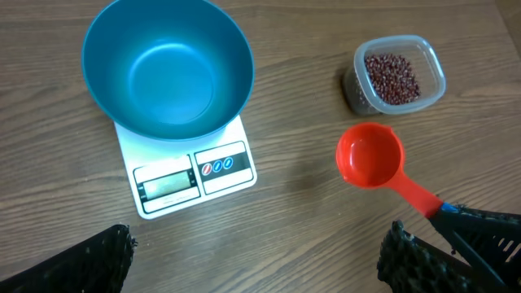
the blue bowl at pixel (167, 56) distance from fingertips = 302 mm.
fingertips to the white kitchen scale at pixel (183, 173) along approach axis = 208 mm.
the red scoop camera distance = 272 mm.
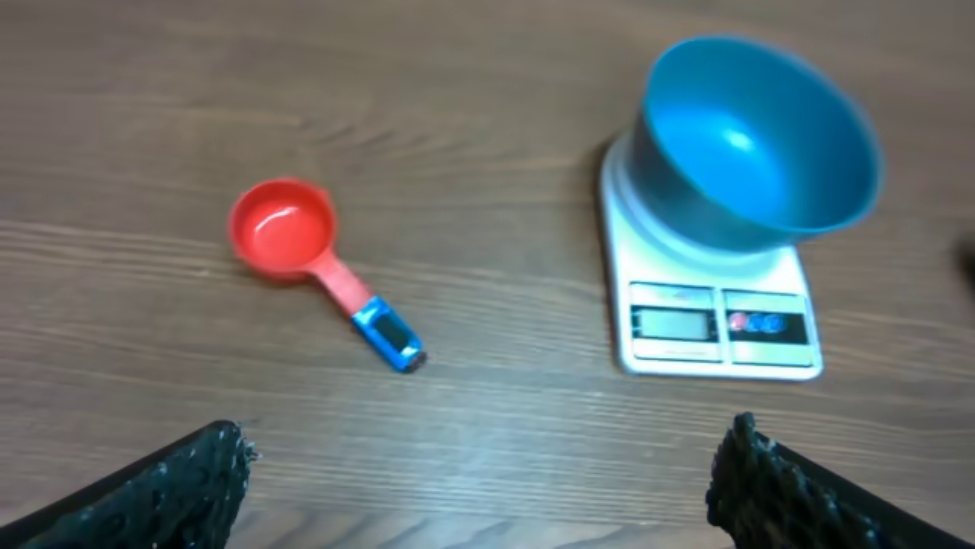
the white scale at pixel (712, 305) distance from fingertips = 307 mm.
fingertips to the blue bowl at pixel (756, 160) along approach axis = 333 mm.
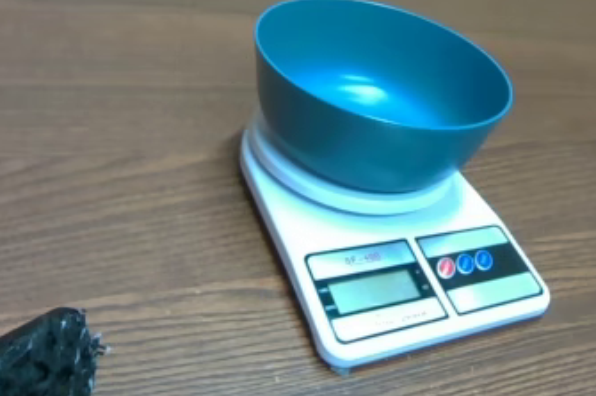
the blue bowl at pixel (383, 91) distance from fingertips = 360 mm.
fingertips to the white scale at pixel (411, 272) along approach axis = 192 mm.
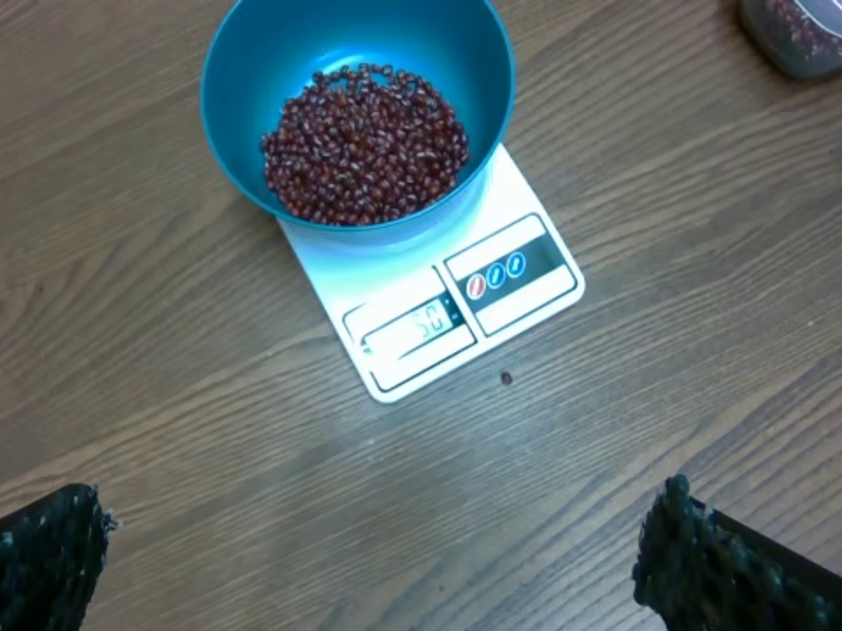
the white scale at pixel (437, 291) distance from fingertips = 270 mm.
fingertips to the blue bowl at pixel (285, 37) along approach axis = 319 mm.
